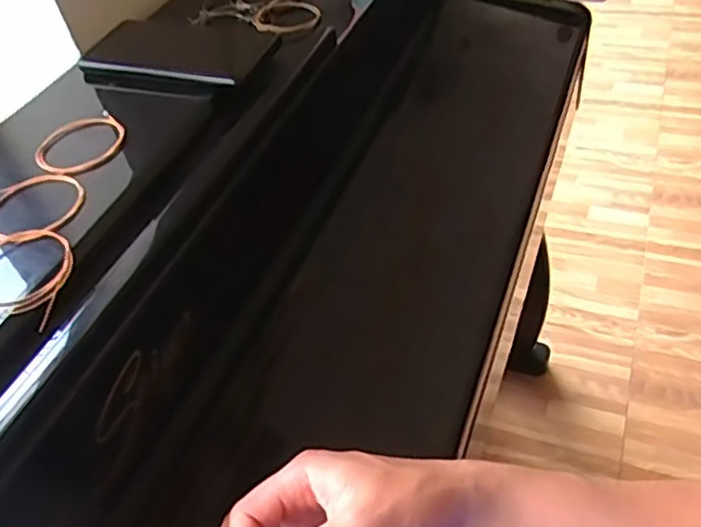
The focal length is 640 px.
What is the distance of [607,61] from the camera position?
2037mm

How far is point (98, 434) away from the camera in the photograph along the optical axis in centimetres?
37.4

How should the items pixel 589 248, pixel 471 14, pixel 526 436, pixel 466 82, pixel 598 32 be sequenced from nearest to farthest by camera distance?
1. pixel 471 14
2. pixel 466 82
3. pixel 526 436
4. pixel 589 248
5. pixel 598 32

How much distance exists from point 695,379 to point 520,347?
349mm

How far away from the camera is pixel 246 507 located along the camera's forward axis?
0.331 m

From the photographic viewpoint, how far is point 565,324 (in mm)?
1411

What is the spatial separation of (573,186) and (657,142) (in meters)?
0.284

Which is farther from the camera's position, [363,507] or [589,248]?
[589,248]

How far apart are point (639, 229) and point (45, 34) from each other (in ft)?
4.481

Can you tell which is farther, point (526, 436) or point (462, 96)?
point (526, 436)

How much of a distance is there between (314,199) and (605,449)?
0.738m

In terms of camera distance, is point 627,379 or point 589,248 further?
point 589,248

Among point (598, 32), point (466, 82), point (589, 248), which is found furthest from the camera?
point (598, 32)

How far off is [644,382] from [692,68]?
1.147m

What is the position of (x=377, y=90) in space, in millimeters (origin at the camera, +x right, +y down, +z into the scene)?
(44, -281, 1037)

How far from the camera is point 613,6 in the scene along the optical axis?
2.282m

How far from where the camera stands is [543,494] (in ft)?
1.134

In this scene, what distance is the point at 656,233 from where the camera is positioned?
5.072ft

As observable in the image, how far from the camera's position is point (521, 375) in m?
1.326

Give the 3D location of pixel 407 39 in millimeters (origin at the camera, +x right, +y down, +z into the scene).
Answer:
(84, -329, 939)

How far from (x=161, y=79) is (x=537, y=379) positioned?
1046 millimetres

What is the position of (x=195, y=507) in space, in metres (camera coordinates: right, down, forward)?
(-0.446, 0.702, 1.834)

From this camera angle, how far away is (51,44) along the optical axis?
0.692 meters
